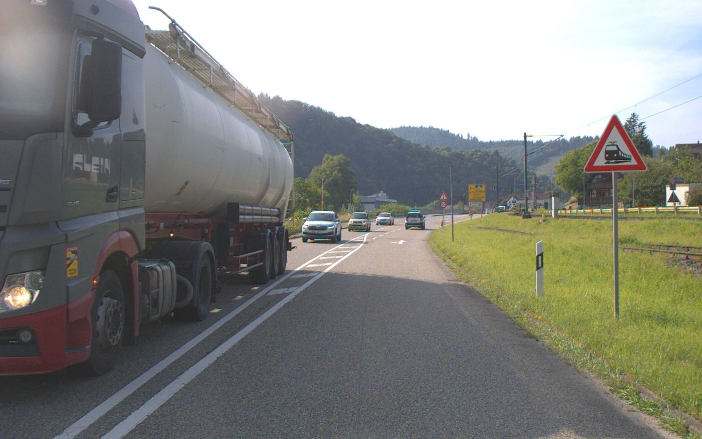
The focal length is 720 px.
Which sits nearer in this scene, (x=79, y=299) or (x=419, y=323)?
(x=79, y=299)

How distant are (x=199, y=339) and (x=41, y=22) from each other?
12.6ft

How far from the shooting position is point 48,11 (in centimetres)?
682

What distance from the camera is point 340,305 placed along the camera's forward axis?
12.3 metres

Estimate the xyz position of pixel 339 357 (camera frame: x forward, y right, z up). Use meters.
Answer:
(7.77, -0.12, -1.40)

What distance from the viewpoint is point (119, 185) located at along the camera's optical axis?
7.11 metres

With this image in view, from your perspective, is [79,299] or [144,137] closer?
[79,299]

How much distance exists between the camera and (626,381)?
6431mm

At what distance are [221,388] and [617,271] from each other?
11568mm

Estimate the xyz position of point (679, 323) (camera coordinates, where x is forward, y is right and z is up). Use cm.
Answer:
(879, 406, -122)

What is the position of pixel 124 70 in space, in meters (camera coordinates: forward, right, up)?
(6.99, -2.15, 1.35)

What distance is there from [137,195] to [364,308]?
5.08 m

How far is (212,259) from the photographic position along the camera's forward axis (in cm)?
1117

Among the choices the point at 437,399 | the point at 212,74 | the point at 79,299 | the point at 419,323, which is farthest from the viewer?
the point at 212,74

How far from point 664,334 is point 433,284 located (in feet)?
27.9

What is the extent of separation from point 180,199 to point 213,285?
4.63ft

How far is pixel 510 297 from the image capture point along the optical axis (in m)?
12.3

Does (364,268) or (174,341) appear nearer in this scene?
(174,341)

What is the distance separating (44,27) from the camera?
6.81 metres

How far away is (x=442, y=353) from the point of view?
8125mm

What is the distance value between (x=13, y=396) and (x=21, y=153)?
2.00 m

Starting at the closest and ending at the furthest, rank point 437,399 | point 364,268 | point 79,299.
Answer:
point 437,399 → point 79,299 → point 364,268

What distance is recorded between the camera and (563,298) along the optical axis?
11.0 metres
